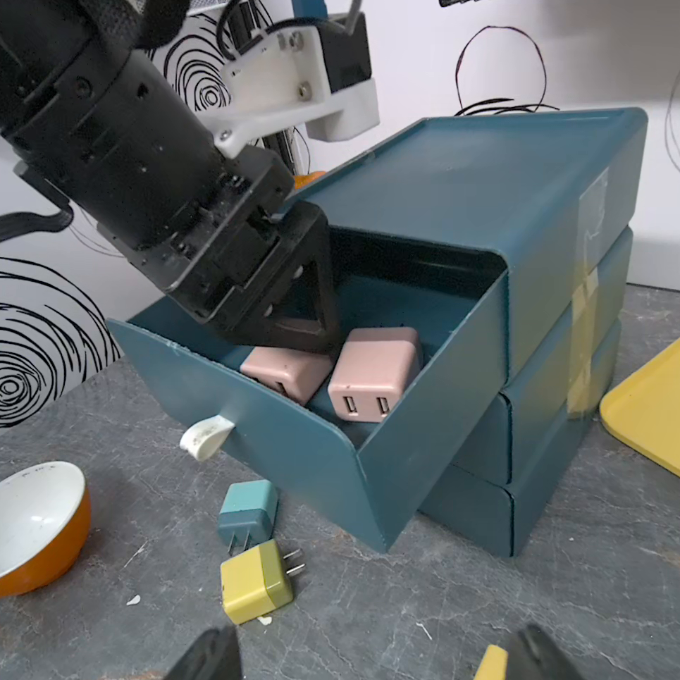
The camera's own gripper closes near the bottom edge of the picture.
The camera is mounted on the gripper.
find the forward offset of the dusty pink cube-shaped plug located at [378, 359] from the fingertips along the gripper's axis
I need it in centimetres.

About 15.9cm.

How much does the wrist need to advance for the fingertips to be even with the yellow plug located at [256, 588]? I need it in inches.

I'd say 6.9in.

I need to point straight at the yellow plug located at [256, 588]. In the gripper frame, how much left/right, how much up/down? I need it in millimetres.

Move the gripper 84mm left and 185mm down.

